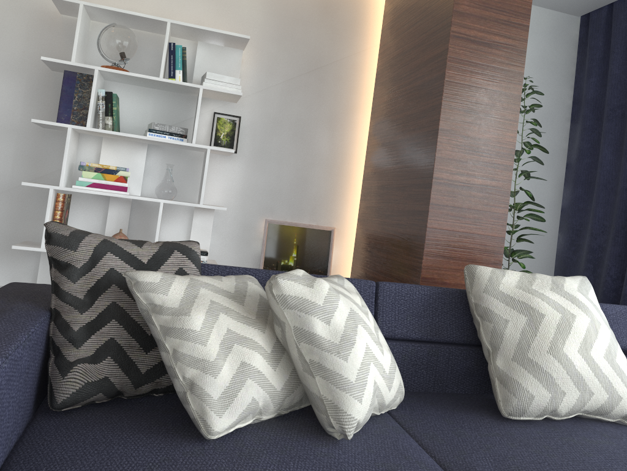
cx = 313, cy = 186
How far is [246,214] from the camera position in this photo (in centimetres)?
366

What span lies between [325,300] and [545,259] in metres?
3.33

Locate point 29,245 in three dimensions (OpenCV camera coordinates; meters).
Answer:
(-1.63, 0.33, 3.10)

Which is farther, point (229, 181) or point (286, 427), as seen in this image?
point (229, 181)

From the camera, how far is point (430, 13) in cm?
304

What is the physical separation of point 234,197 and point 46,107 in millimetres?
1288

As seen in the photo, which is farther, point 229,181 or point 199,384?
point 229,181

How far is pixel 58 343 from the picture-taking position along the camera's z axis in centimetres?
115

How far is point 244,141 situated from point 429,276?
1.60 m

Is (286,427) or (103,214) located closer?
(286,427)

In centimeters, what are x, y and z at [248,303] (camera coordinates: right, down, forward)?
(-16, 28, 132)

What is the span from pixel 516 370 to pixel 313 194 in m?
2.43

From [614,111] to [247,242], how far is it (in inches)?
106

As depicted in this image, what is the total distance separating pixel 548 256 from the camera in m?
4.12

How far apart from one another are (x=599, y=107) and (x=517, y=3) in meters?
1.52

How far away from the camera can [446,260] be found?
275cm

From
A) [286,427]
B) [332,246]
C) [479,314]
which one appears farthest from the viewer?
[332,246]

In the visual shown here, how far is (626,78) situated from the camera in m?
3.73

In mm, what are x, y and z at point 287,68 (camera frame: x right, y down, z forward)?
(-180, -820, 3739)

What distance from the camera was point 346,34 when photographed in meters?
3.85

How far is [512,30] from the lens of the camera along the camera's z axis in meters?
2.86

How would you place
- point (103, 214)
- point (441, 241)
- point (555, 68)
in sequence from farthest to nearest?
point (555, 68)
point (103, 214)
point (441, 241)

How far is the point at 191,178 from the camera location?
3.57 meters
